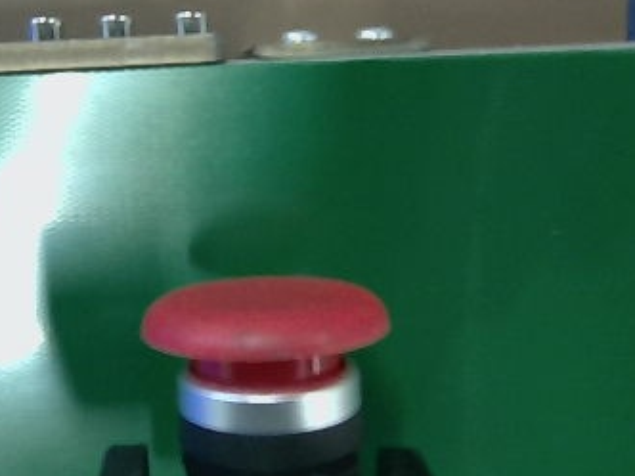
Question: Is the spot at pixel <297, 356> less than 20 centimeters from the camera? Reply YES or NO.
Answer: YES

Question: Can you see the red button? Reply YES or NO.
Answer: YES

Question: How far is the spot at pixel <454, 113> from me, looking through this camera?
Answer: Approximately 17.3 centimeters

